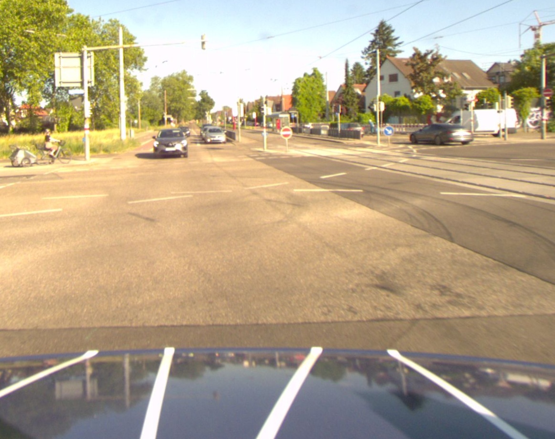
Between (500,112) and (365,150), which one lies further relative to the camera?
(500,112)

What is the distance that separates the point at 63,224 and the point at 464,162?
16.4 m

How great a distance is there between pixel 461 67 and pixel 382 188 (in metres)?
76.2

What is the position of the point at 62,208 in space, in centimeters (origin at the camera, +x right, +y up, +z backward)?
(-456, 14, -861)

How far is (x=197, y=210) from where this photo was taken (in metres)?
8.75

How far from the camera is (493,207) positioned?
31.3 ft

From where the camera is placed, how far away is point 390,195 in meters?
10.8

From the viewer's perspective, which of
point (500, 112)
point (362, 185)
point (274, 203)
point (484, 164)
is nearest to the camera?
point (274, 203)

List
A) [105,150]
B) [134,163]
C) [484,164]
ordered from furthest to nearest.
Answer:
[105,150], [134,163], [484,164]

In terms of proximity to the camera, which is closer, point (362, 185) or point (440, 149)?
point (362, 185)

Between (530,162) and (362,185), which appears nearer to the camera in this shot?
(362,185)

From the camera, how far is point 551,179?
14.2m

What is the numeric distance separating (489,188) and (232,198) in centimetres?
626

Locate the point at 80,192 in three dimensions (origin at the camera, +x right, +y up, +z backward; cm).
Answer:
(-526, 62, -1088)

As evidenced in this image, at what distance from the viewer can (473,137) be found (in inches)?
1112

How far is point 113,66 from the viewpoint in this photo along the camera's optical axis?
50.9 meters

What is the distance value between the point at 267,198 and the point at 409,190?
363 cm

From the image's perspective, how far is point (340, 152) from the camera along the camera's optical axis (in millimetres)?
26082

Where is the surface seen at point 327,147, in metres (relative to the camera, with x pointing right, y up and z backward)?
(2.93, 4.74, -29.70)

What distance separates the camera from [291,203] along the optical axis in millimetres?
9762

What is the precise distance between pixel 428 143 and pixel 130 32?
45234 mm

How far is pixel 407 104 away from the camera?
5242cm

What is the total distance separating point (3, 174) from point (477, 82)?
77.2 m
